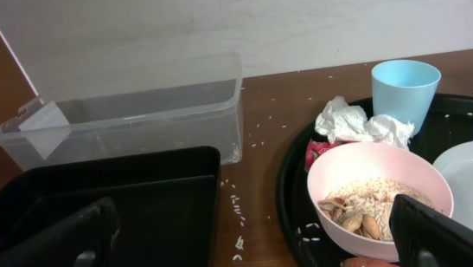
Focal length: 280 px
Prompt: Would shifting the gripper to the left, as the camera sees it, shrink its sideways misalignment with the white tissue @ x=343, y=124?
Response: no

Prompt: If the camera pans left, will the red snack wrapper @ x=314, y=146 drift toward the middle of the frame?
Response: no

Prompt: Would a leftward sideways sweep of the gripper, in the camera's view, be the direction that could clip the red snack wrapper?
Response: no

